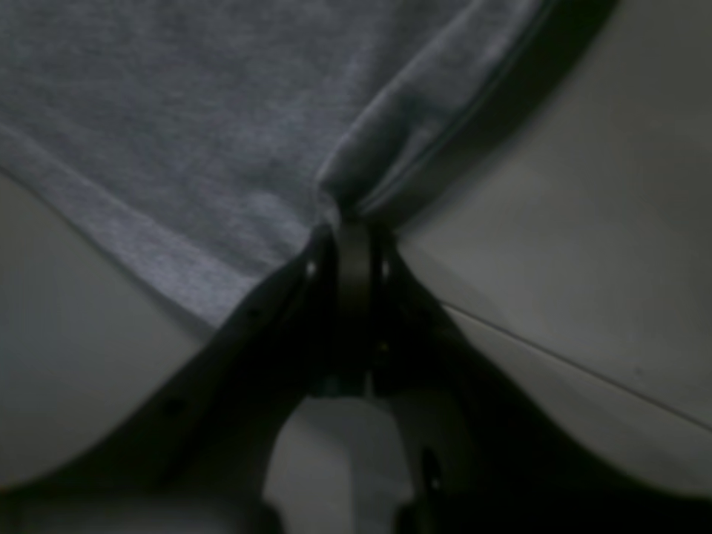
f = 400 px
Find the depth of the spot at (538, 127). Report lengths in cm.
8.0 centimeters

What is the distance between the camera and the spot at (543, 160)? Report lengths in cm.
8.1 centimeters

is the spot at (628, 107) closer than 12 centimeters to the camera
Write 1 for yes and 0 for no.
1

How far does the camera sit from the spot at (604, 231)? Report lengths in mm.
79 millimeters

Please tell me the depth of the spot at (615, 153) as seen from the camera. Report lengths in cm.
7.5 centimeters

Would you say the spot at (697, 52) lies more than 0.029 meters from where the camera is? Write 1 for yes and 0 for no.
1

